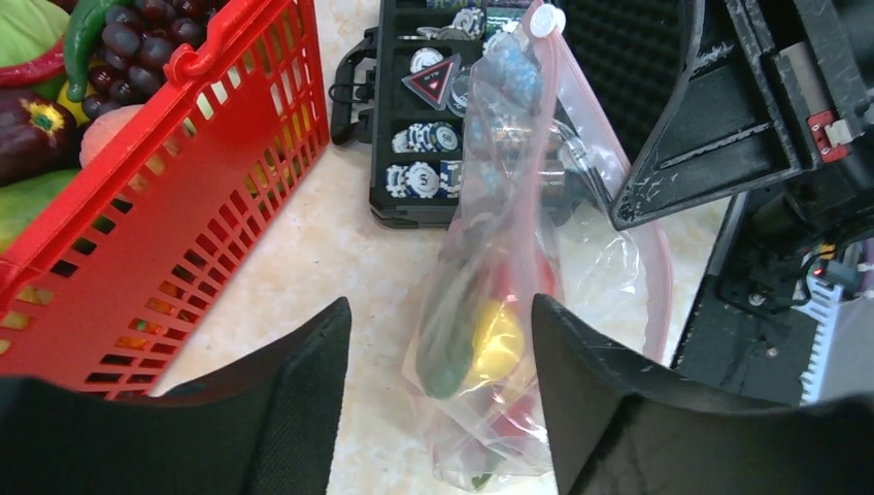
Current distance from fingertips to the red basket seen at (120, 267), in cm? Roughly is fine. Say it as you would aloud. Twenty-five centimetres
